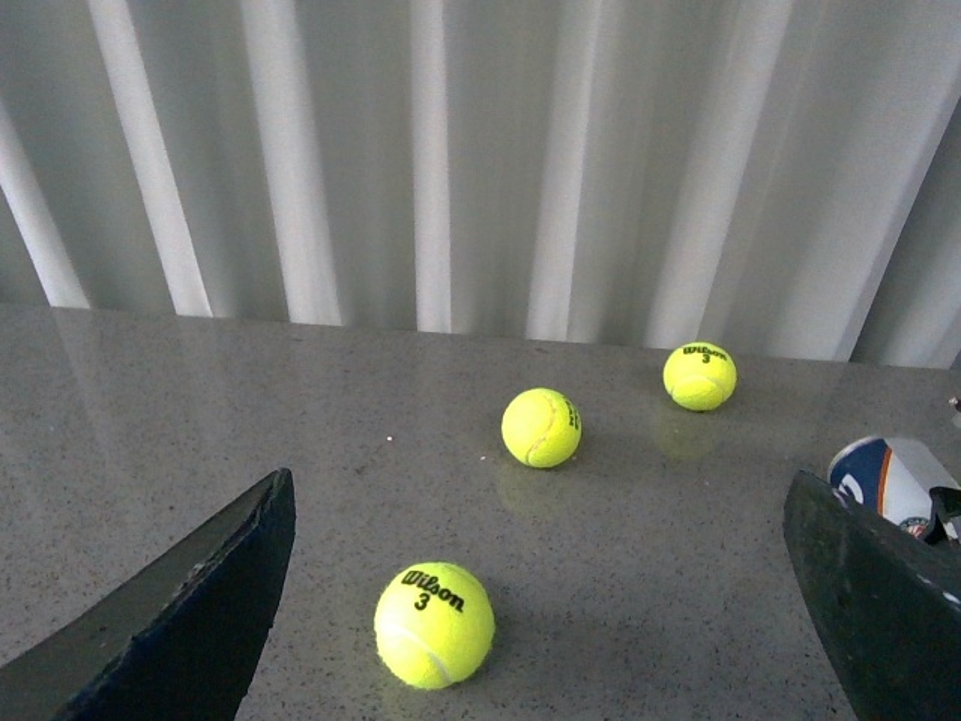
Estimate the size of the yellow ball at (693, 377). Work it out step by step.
True size ≈ 6.8 cm
Edge pixels: (664, 377), (736, 377)
Apparent size = 736 − 664 = 72 px
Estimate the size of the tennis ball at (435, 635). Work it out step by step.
True size ≈ 6.6 cm
Edge pixels: (418, 563), (448, 684)
Apparent size = √((448 − 418)² + (684 − 563)²) = 125 px
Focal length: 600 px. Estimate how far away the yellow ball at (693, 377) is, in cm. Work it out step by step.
Depth = focal length × true size / apparent size = 600 × 6.8 / 72 = 56.7 cm
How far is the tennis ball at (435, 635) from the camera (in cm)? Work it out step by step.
Depth = focal length × true size / apparent size = 600 × 6.6 / 125 = 31.7 cm
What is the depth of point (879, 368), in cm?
71.0
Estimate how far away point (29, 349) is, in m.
0.642
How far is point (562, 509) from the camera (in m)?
0.475
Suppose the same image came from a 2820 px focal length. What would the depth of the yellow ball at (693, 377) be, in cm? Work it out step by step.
Depth = focal length × true size / apparent size = 2820 × 6.8 / 72 = 266.3 cm
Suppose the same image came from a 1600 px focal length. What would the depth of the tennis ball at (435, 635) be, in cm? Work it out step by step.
Depth = focal length × true size / apparent size = 1600 × 6.6 / 125 = 84.5 cm
